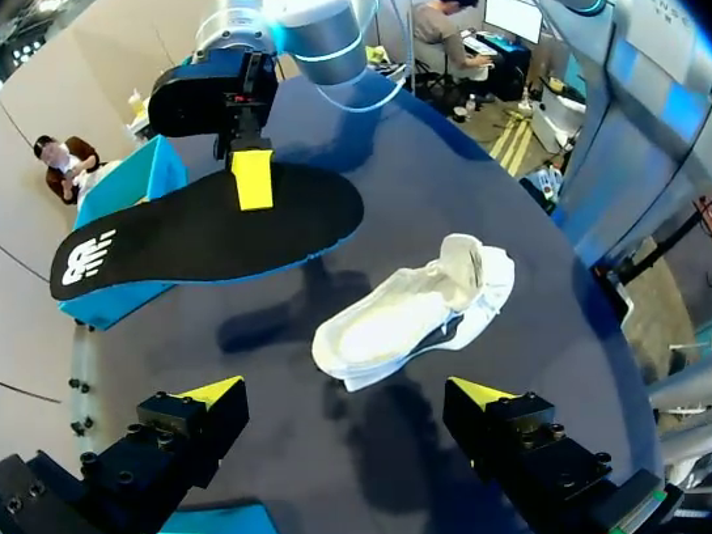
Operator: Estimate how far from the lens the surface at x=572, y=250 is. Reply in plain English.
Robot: Close to 38.9 cm.
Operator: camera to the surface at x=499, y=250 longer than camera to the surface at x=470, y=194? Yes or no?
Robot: No
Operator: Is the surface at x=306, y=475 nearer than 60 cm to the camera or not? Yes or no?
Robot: Yes
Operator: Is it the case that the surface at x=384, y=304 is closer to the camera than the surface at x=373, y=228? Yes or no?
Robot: Yes
